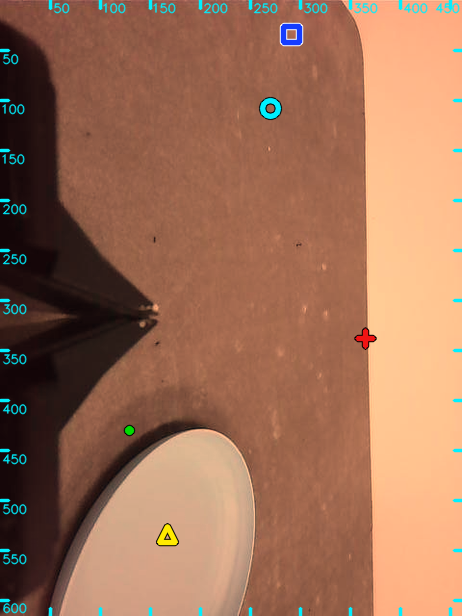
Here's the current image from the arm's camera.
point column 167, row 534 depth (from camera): 12.5 inches
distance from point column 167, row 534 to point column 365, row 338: 20.3 inches
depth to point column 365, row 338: 29.1 inches
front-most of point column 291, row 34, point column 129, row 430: point column 129, row 430
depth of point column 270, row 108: 17.4 inches
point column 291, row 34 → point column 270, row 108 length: 4.2 inches
